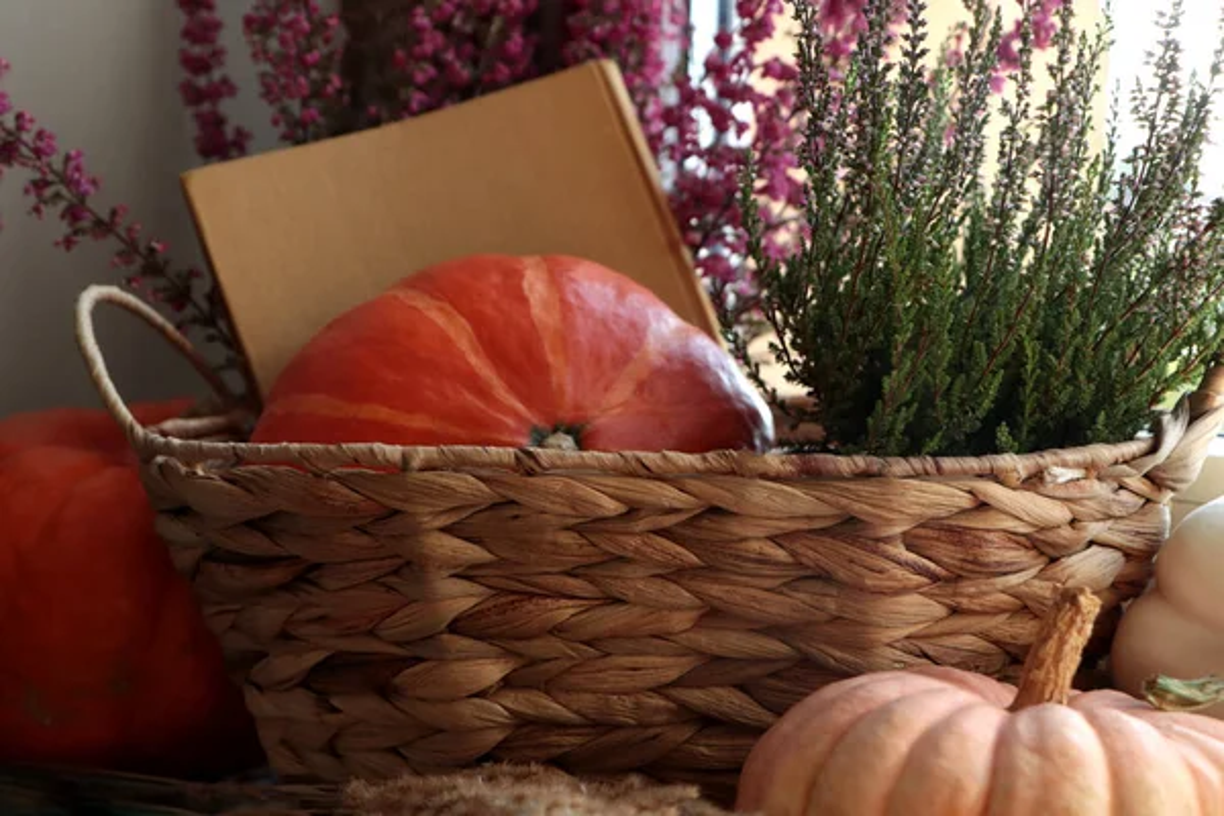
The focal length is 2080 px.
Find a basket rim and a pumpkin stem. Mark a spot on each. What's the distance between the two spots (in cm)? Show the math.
Basket rim: pixel (637, 464), depth ≈ 64.3 cm
Pumpkin stem: pixel (1057, 649), depth ≈ 62.5 cm
Gap in the image plane ≈ 13.8 cm
Depth gap = 64.3 − 62.5 = 1.8 cm
Distance = √(gap in the image plane² + depth gap²) = √(13.8² + 1.8²) = 13.9 cm
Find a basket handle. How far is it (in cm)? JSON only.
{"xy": [100, 360], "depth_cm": 74.4}
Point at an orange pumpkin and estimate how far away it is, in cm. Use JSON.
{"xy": [515, 366], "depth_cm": 72.6}
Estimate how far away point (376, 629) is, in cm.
67.4
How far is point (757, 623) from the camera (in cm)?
65.8
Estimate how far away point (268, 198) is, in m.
0.86
